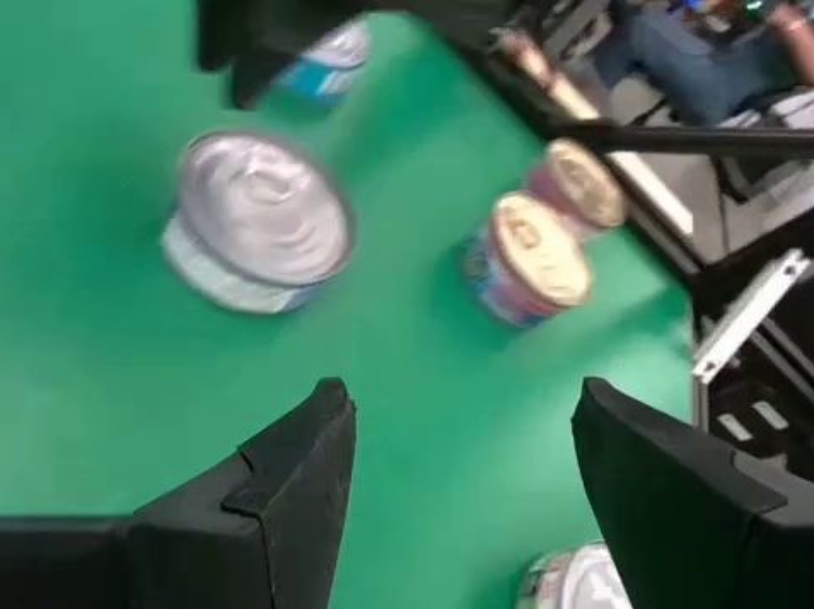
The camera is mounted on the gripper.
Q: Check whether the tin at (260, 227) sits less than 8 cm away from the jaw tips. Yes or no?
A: No
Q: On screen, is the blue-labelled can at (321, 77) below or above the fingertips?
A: Above
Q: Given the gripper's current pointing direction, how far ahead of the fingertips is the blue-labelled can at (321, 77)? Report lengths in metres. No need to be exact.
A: 0.27 m
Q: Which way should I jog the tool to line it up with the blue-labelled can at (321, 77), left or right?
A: Left
